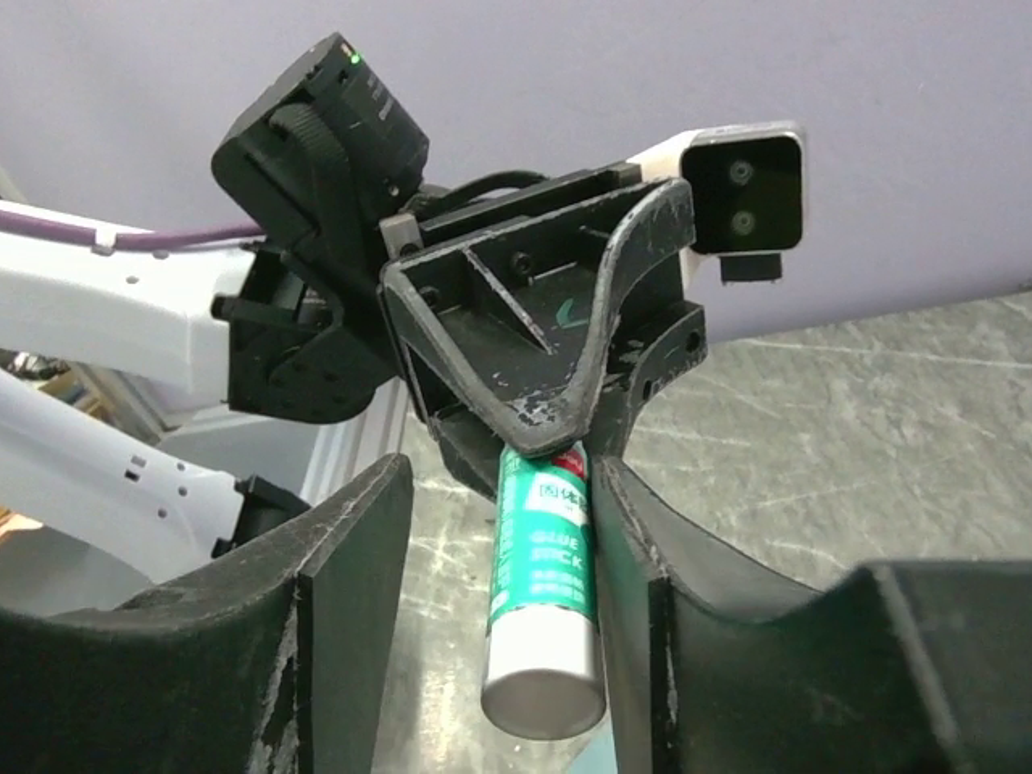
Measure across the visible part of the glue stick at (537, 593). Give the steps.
True size ≈ 1.7 cm
Edge pixels: (490, 596), (593, 590)
Size in pixels = √((593 − 490)² + (596 − 590)²) = 103 px
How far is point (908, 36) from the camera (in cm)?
51.7
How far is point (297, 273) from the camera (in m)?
0.277
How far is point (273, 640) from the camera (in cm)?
7.2
